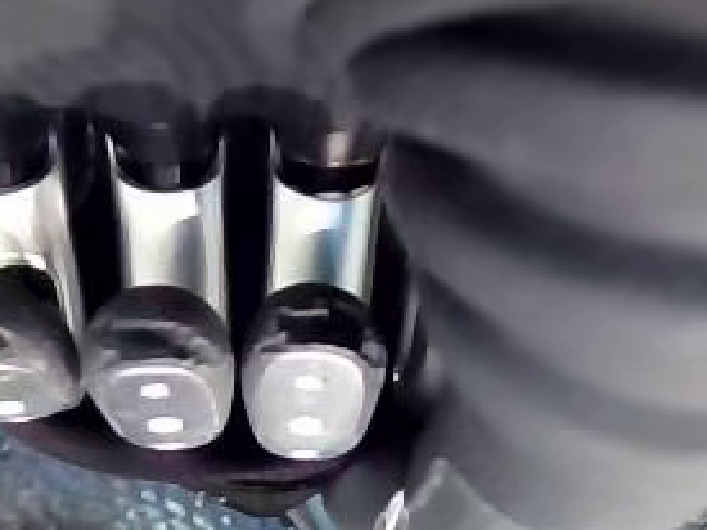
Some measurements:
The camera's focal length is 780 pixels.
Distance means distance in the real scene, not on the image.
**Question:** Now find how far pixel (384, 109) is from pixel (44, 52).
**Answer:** 1.3 in

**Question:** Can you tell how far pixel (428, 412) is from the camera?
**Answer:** 3.6 in

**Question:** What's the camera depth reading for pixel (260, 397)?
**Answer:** 3.5 in

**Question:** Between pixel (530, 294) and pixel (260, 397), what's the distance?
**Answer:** 1.4 in

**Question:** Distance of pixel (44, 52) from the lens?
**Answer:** 3.0 in

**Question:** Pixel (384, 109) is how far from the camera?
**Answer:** 2.7 in

